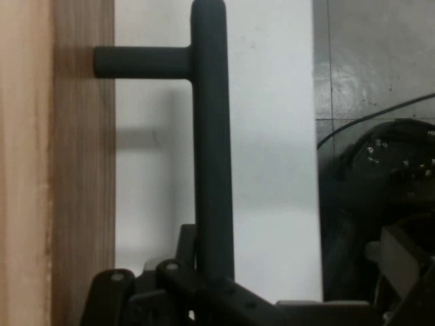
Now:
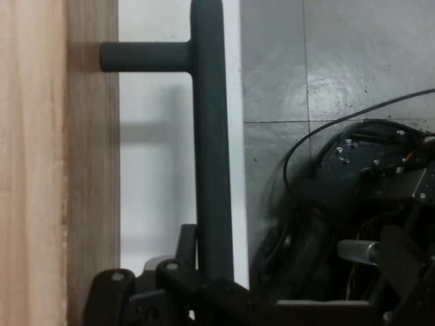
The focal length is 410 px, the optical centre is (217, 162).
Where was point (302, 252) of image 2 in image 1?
[331, 253]
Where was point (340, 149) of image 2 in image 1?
[370, 149]
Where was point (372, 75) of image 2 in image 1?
[396, 73]
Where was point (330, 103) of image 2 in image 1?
[354, 101]
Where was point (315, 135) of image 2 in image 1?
[339, 134]
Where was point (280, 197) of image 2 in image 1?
hidden
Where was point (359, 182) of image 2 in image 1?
[388, 183]
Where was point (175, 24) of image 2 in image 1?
[244, 26]
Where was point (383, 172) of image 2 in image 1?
[412, 173]
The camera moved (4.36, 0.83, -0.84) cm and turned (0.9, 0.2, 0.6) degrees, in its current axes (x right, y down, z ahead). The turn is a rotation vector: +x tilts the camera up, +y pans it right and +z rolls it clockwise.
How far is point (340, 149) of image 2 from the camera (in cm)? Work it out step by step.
Match in image 1: (370, 149)
Lens distortion: small
Without the rotation = (370, 149) rotated by (-0.9, -0.2, -0.6) degrees = (368, 154)
Shift in x = 368 - 340 = 28 px
Pixels from centre = 368 - 217 = 151 px
Depth = (focal length × move right - pixels from centre × move ahead) / shift = (410 × 4.36 - 151 × (-0.84)) / 28 = (1787.6 - (-126.84)) / 28 = 1914.44 / 28 = 68.4 cm
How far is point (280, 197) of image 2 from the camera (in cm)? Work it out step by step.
Match in image 1: hidden, so can't triangulate
Estimated depth ≈ 86.0 cm
